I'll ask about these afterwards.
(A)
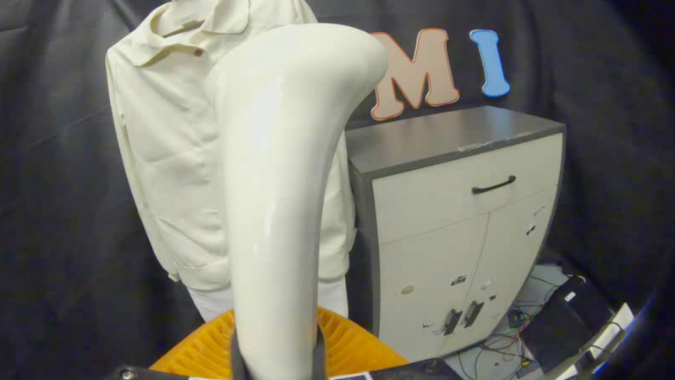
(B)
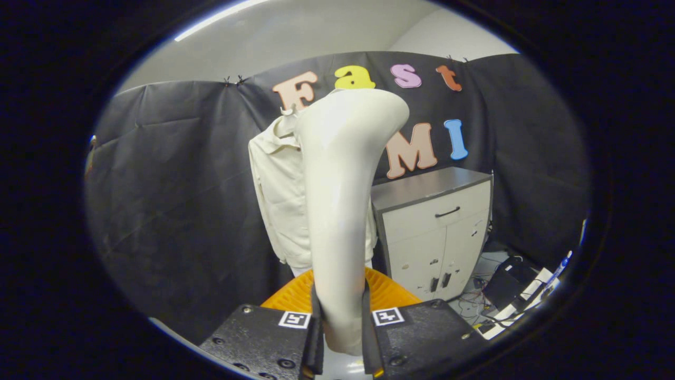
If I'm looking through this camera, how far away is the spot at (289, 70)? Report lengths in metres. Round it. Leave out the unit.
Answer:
0.76
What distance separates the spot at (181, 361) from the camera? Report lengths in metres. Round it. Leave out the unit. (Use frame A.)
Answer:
0.07
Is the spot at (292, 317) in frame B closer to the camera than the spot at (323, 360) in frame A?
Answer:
Yes.
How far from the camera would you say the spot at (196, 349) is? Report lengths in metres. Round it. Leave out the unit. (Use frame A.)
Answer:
0.08
